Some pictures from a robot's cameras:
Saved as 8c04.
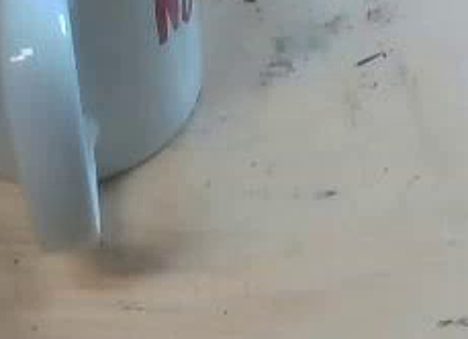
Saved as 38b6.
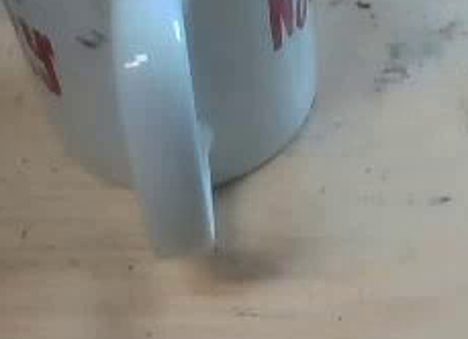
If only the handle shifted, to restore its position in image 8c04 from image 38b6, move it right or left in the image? left
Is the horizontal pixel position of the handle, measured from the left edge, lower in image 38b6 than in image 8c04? no
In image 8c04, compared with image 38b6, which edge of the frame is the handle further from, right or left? right
